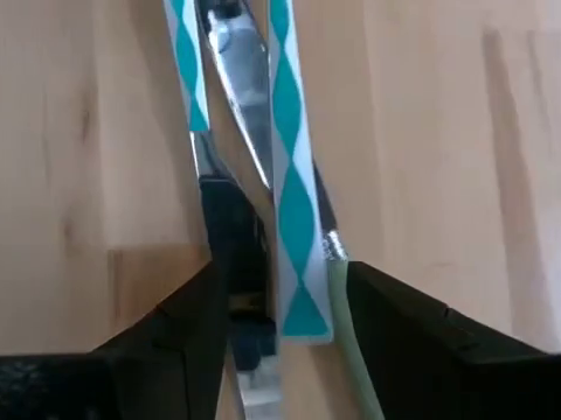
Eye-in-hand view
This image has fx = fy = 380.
Question: How far away does the shiny silver-grey utensil at <237, 71> sit from the point where this was shot? Measure in cm.
Answer: 12.1 centimeters

Question: Estimate depth: the surface at <535, 281>. Measure in cm.
Answer: 13.6 centimeters

Question: distance from camera to the teal-and-white patterned utensil handle at <293, 175>? Measure in cm.
Answer: 11.8 centimeters

Question: Could you check which is nearer to the camera, the surface at <133, 161> or the surface at <517, 83>?
Answer: The surface at <133, 161>

Question: Please give distance of the shiny silver-grey utensil at <237, 71> from the teal-and-white patterned utensil handle at <293, 175>. Measure in cm.
Answer: 3.8 centimeters

Question: Find the distance between the surface at <26, 228> and the camera. Measure in cm.
Answer: 11.1 centimeters

Question: Give the depth of the surface at <191, 394> relative to the camera. Measure in cm.
Answer: 6.2 centimeters

Question: How distant is the surface at <517, 83> from the surface at <535, 281>? Measure in cm.
Answer: 7.1 centimeters

